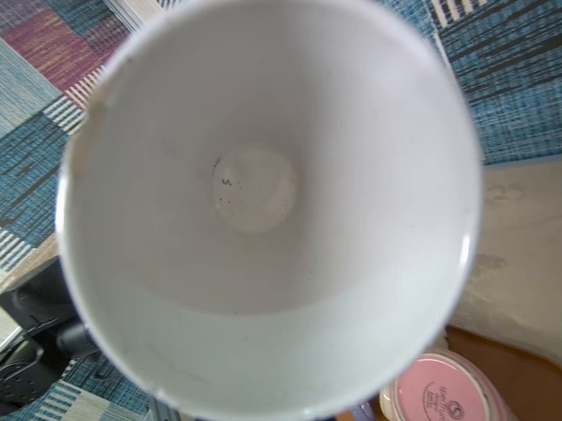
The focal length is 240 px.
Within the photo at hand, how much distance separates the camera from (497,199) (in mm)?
422

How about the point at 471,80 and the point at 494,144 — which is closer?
the point at 471,80

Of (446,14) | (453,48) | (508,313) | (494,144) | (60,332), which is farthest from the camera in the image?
(494,144)

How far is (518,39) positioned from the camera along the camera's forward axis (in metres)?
0.358

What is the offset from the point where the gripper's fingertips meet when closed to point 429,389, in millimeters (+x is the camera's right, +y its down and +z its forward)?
(143, 104, 134)

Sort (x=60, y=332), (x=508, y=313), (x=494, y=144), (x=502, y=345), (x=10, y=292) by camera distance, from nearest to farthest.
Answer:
(x=10, y=292) < (x=60, y=332) < (x=502, y=345) < (x=508, y=313) < (x=494, y=144)

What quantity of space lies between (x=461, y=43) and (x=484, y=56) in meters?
0.039

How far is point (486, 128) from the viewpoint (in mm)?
459

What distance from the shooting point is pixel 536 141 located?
0.434m

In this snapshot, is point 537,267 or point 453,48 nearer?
point 537,267

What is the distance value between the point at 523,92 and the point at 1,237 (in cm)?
108.0

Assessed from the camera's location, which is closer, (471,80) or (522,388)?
(522,388)

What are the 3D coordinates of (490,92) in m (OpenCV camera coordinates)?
(0.345, -0.184, 0.419)

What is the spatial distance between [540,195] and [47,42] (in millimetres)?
1092

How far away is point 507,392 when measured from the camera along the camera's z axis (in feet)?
0.915

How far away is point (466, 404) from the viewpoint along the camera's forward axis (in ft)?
0.681

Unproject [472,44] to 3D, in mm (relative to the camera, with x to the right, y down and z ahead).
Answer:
(292, -239, 384)

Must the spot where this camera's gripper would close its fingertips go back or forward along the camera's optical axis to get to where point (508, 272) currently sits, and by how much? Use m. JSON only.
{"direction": "forward", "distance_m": 0.255}

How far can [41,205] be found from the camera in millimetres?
562

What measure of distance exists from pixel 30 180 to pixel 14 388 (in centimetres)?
51.2

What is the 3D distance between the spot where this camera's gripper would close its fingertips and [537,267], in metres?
0.415

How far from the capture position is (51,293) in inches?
10.03

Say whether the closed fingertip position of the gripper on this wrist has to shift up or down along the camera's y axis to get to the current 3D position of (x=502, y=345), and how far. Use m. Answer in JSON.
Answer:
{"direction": "down", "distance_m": 0.099}

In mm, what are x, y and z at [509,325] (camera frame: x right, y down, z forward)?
(279, 132, 315)

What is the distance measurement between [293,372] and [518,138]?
57.8 centimetres

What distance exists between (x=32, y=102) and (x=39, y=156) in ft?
0.427

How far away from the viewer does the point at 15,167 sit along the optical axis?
53.6 centimetres
